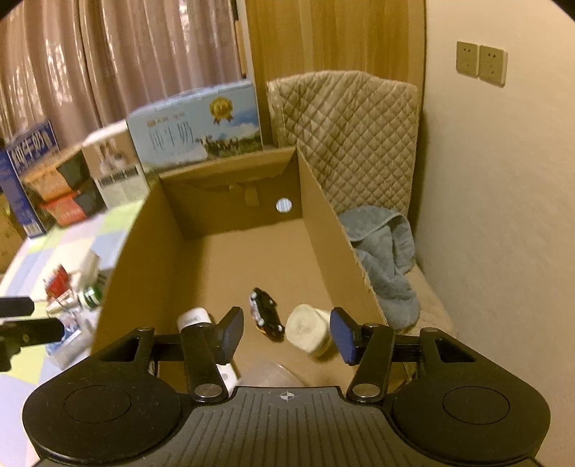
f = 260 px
I wonder if the surface at 72,311 is further away from the camera than the surface at 107,190.
1) No
2) Yes
=> 1
I wonder if the surface at 150,146 is further away from the camera than the surface at 483,290.
1) Yes
2) No
=> 2
I wonder if the surface at 251,298 is further away from the camera than the surface at 477,145.
1) Yes
2) No
=> 2
Give me the depth of the surface at 192,197.
1) 0.385 meters
2) 0.248 meters
=> 1
If you measured straight from the surface at 107,190 to the surface at 251,298 with a ruler, what would you get?
1) 0.915 meters
2) 0.482 meters
=> 2
